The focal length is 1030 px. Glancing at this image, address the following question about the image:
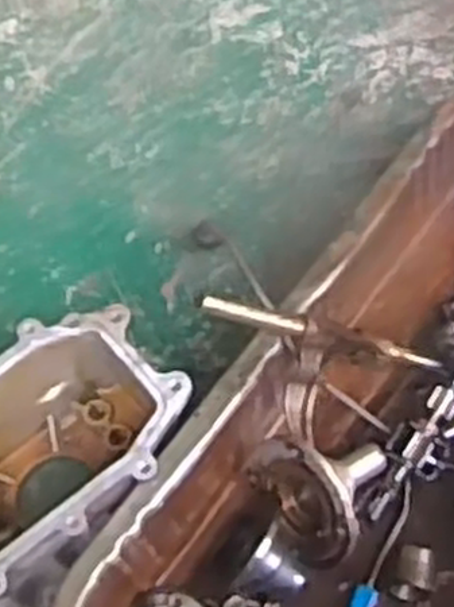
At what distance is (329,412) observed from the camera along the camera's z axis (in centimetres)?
92.3

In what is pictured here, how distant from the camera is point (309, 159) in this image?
1038 mm

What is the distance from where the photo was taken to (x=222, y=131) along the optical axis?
107.2 centimetres

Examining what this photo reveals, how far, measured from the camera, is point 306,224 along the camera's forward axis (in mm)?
1000

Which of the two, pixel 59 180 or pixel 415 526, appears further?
pixel 59 180

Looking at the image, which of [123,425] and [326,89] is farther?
[326,89]

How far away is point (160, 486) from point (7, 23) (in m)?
0.633

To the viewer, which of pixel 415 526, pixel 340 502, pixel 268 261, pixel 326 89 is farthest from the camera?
pixel 326 89

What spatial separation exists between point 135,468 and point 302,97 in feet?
1.574

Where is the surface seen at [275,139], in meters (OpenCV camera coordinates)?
(0.050, -0.165, 1.058)

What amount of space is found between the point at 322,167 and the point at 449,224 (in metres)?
0.149

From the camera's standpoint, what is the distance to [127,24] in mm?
1181

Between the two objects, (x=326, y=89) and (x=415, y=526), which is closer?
(x=415, y=526)

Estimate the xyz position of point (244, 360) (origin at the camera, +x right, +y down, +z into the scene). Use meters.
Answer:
(0.014, 0.046, 0.826)

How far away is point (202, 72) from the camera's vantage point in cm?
111.6

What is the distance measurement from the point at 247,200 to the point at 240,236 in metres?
0.042

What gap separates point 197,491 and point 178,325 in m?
0.176

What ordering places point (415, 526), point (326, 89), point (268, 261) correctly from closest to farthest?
point (415, 526), point (268, 261), point (326, 89)

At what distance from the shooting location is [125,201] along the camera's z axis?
1.046 meters

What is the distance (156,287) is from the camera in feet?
3.234

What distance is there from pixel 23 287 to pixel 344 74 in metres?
0.397

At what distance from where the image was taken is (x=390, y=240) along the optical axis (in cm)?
93.5

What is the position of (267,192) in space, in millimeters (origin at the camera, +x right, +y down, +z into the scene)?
(41, -109, 1027)
